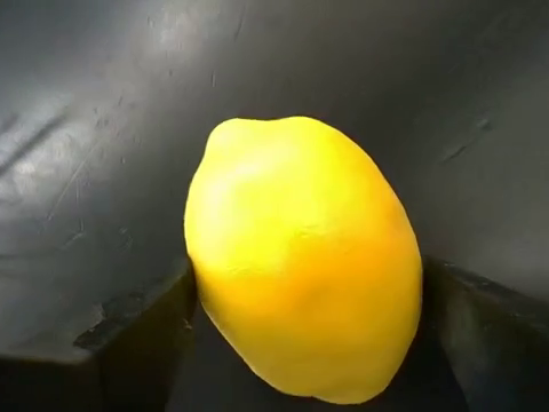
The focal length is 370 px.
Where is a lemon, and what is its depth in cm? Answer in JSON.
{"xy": [301, 242], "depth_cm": 8.9}
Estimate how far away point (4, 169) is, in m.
0.205
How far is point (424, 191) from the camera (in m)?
0.133
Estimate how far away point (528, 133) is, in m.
0.127
